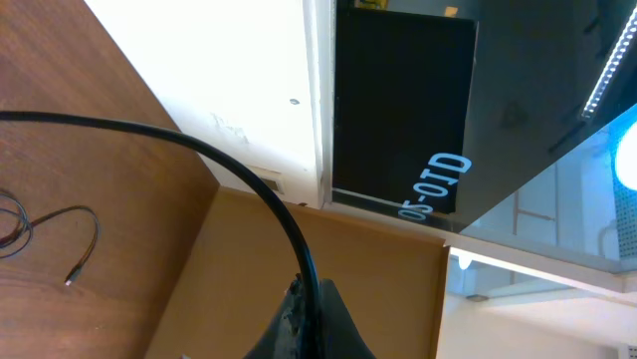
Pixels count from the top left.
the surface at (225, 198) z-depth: 111.3 centimetres
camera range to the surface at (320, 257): 100.8 centimetres
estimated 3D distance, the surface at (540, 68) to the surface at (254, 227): 86.5 centimetres
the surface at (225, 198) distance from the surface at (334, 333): 109.9 centimetres
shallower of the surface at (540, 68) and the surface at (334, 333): The surface at (334, 333)
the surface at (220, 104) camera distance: 66.0 centimetres
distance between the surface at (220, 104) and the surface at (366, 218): 60.4 centimetres
